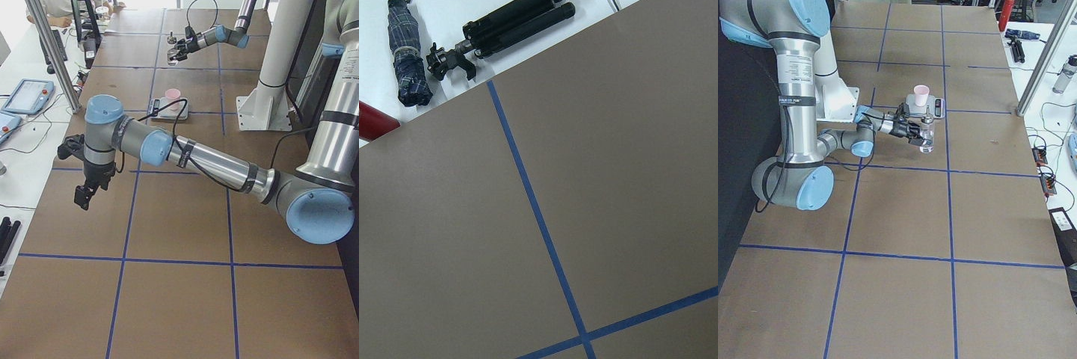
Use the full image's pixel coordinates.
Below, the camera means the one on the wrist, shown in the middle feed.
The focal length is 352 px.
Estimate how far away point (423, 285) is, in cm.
52.6
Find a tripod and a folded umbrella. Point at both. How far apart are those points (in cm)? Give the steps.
Tripod: pixel (508, 27), depth ≈ 63.7 cm
Folded umbrella: pixel (410, 52), depth ≈ 68.1 cm
Offset in the image plane ≈ 19.8 cm
Depth offset = 68.1 − 63.7 = 4.4 cm
Distance = √(offset in the image plane² + depth offset²) = √(19.8² + 4.4²) = 20.3 cm
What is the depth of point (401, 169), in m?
0.574
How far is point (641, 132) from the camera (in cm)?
47.7
